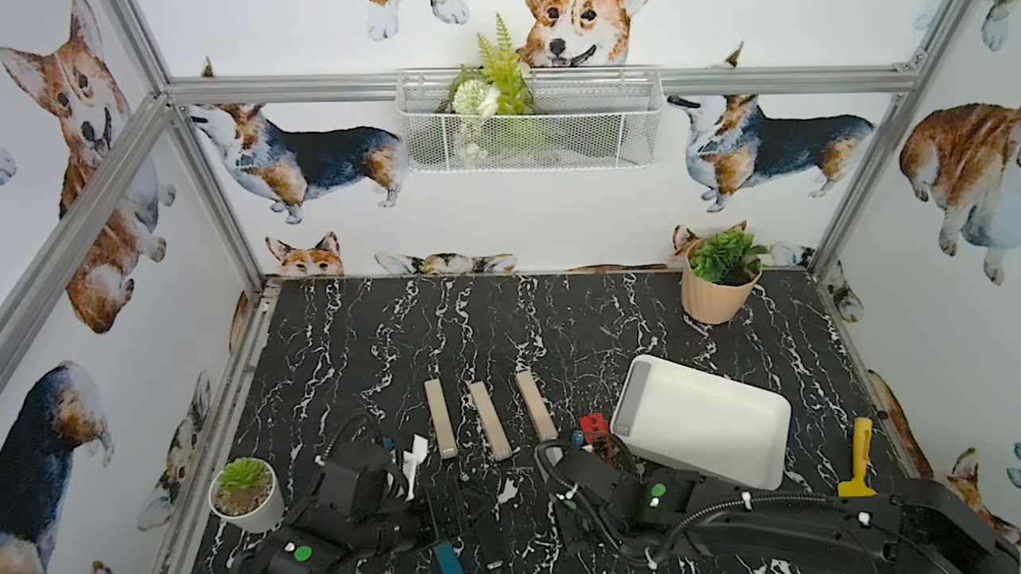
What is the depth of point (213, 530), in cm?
90.3
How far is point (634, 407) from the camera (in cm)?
100.7
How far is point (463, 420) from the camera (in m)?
1.023
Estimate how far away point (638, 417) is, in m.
1.018
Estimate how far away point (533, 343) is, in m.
1.127
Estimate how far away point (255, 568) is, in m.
0.544
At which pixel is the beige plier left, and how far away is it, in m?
(444, 425), 0.986 m
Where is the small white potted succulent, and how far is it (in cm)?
(246, 494), 84.8 cm
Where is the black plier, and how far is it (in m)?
(481, 506), 0.724 m
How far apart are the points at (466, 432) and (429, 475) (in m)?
0.094
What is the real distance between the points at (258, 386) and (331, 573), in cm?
60.1
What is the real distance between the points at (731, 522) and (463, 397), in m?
0.588
